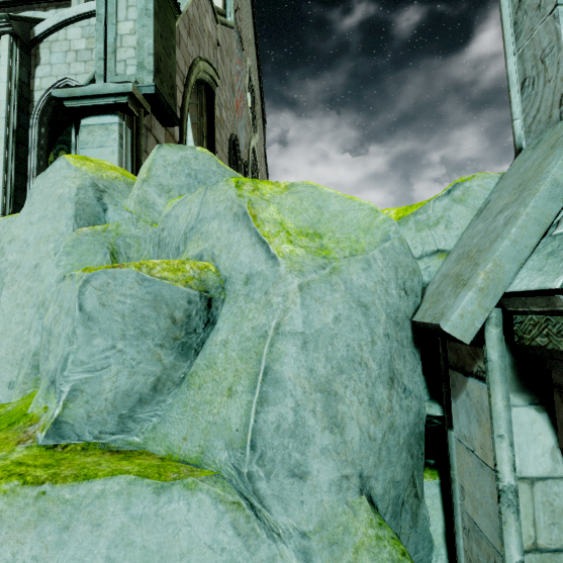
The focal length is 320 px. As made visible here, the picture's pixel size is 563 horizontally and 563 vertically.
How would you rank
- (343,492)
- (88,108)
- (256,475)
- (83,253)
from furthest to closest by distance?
(88,108), (83,253), (343,492), (256,475)

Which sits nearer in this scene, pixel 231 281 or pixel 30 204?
pixel 231 281

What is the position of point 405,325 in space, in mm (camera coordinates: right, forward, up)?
(940, 2451, -335)

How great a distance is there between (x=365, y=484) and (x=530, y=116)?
306 centimetres

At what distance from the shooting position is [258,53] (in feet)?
70.3

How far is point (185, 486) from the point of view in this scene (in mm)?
1730

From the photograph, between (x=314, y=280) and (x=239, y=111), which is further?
(x=239, y=111)

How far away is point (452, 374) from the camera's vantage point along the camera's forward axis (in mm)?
2516

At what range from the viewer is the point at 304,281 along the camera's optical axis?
2110mm

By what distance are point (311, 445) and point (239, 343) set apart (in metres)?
0.76

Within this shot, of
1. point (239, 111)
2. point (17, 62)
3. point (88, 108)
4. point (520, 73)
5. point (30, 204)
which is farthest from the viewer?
point (239, 111)

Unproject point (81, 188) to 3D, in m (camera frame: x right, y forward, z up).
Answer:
(-2.32, 3.72, 1.08)

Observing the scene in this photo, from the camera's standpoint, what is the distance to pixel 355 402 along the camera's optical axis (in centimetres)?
213

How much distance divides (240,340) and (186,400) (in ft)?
1.85

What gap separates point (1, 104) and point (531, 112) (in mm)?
13208

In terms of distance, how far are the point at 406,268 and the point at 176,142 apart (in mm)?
5650

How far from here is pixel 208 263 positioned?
258cm

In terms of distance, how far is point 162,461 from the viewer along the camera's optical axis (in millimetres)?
1979

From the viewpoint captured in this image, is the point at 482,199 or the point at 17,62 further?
the point at 17,62

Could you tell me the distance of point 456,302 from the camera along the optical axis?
6.48 feet

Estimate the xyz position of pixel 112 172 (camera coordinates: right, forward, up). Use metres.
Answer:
(-2.14, 4.08, 1.39)

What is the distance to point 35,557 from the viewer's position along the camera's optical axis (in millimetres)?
1492

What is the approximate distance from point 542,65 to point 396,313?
220 cm
